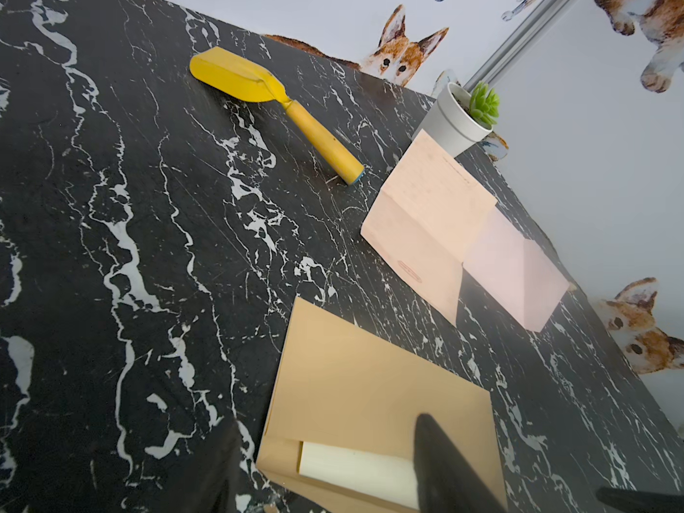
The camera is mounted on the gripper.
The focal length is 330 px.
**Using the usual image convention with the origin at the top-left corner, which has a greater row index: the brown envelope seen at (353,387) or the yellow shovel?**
the brown envelope

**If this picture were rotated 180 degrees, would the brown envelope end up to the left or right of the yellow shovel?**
left

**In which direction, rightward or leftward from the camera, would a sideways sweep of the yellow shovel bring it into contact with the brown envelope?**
rightward

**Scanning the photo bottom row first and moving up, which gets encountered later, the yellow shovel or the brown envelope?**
the yellow shovel

